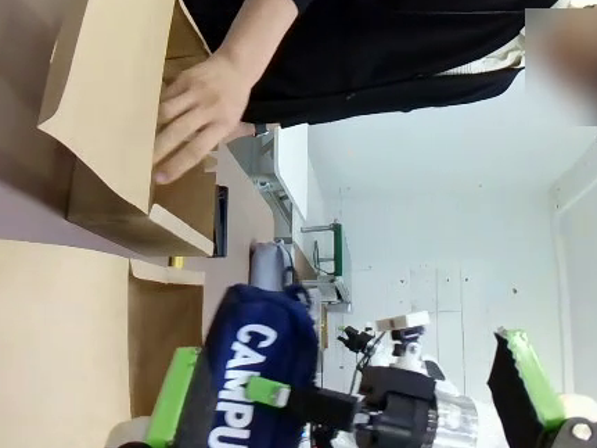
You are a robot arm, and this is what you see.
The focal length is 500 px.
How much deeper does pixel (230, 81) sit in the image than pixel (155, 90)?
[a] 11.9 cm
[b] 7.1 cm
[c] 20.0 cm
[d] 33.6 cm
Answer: b
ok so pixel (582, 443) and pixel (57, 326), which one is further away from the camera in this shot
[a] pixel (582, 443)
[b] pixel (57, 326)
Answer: b
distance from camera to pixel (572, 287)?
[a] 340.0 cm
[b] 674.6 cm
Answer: a
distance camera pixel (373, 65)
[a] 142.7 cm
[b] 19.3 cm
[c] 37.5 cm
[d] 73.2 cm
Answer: d
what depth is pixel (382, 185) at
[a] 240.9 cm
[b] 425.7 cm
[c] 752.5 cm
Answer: b
